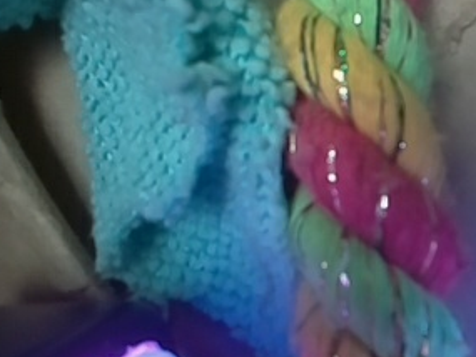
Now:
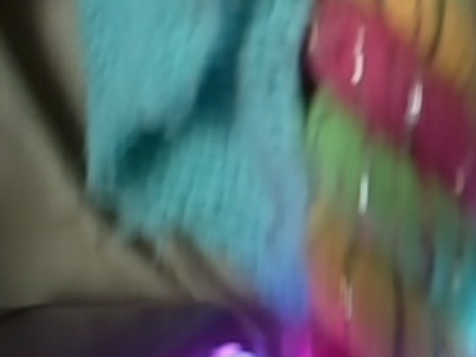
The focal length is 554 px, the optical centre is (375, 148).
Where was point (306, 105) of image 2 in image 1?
[289, 196]
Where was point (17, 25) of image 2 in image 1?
[20, 109]
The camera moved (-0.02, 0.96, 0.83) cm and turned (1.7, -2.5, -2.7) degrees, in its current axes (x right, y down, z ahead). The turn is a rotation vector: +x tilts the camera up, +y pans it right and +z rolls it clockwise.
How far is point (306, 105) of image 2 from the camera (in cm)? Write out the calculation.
Same point in image 1: (289, 196)
Lens distortion: small
Without the rotation = (289, 196) rotated by (-1.7, 2.5, 2.7) degrees = (311, 209)
Shift in y = 209 - 105 = 104 px
Pixels from centre = 209 - 148 = 61 px
Depth = (focal length × move down - pixels from centre × move ahead) / shift = (554 × 0.96 - 61 × 0.83) / 104 = (531.84 - 50.63) / 104 = 481.21 / 104 = 4.6 cm
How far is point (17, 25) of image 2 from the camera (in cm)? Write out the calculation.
Same point in image 1: (20, 109)
Lens distortion: too large to triangulate
Estimated depth ≈ 6.4 cm
